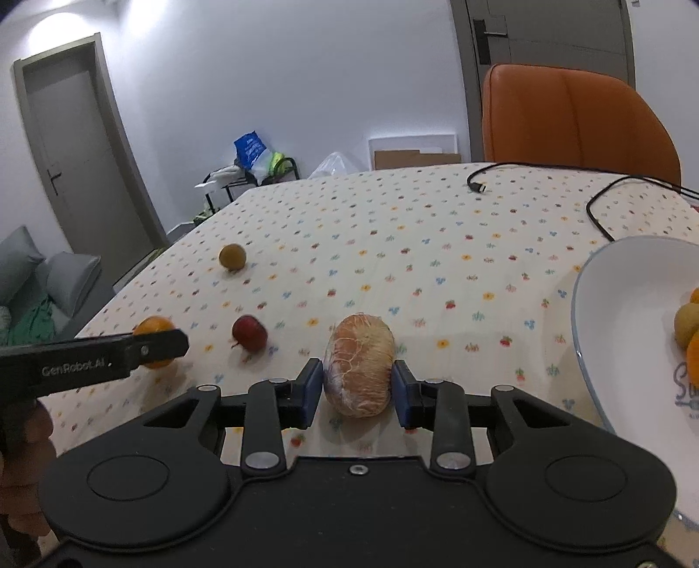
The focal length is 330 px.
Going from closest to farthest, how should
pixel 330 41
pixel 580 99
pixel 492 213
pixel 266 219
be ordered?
pixel 492 213 < pixel 266 219 < pixel 580 99 < pixel 330 41

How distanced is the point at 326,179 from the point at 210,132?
188.3 centimetres

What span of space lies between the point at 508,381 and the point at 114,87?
2.981 metres

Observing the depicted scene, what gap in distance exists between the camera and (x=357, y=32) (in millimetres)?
1243

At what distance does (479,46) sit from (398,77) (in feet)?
1.422

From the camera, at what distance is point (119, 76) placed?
1.631 meters

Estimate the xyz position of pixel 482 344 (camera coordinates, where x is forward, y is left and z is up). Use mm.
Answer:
(177, -71, -31)

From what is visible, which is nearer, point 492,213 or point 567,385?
point 567,385

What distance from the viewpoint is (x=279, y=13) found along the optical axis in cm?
124.7

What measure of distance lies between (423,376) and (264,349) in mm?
108

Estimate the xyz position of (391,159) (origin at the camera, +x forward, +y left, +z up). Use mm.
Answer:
(1574, -165, 663)

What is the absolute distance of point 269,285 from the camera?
0.274 m

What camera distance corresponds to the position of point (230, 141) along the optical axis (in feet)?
6.102

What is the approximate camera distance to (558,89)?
0.443 meters

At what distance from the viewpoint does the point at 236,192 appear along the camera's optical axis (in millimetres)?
2056

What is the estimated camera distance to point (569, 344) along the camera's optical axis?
16.0 centimetres

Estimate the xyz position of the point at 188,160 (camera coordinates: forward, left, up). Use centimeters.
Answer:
(205.4, 126.9, 95.8)

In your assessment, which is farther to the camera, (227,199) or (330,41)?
(227,199)

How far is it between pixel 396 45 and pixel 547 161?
1242 mm

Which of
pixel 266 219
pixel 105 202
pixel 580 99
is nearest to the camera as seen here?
pixel 266 219

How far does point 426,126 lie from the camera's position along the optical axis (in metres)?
1.465

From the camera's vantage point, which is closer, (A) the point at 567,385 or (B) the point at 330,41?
(A) the point at 567,385

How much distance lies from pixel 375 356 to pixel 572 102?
2.103ft
